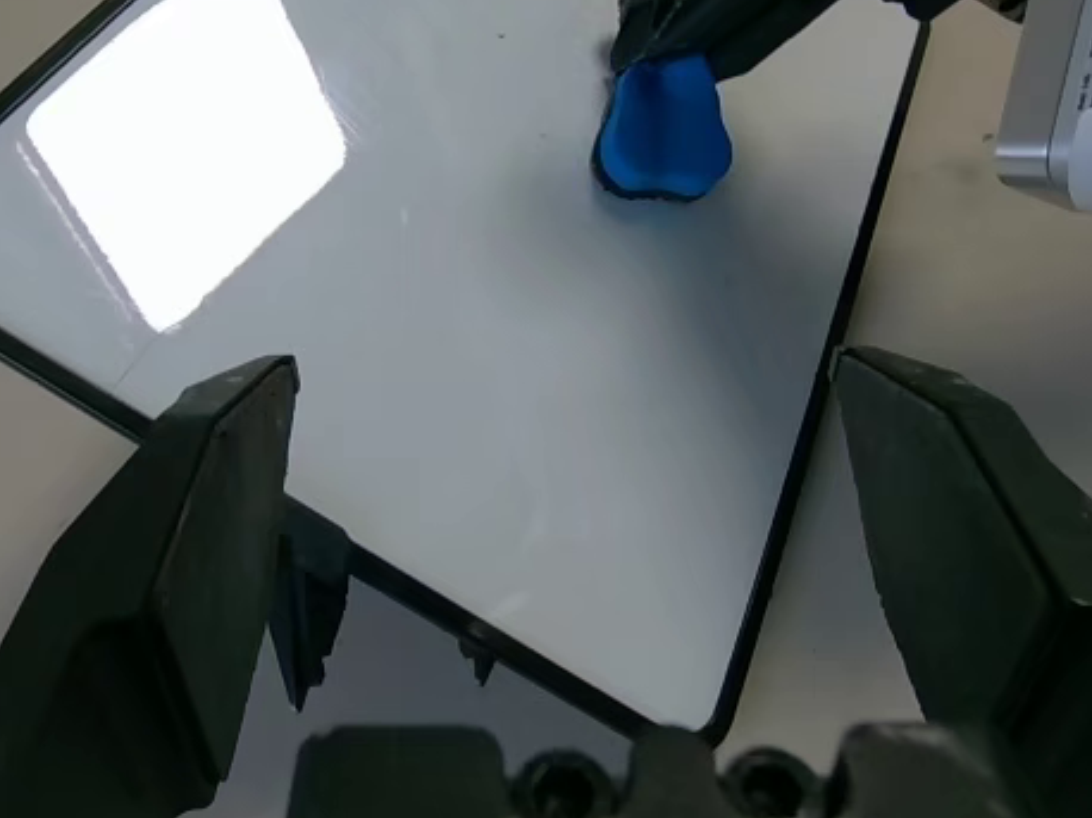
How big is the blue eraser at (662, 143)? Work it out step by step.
Real size ≈ 3.8 cm
Edges: (662, 60), (662, 196)
Size in pixels = 196 - 60 = 136 px
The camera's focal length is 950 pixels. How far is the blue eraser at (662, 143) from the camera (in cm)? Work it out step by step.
Depth = focal length · real size / size in pixels = 950 · 3.8 / 136 = 26.5 cm
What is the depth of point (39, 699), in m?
0.07
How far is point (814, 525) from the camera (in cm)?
24.1
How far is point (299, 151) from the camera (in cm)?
22.2
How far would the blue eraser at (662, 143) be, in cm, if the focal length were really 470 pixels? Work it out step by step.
Depth = focal length · real size / size in pixels = 470 · 3.8 / 136 = 13.1 cm
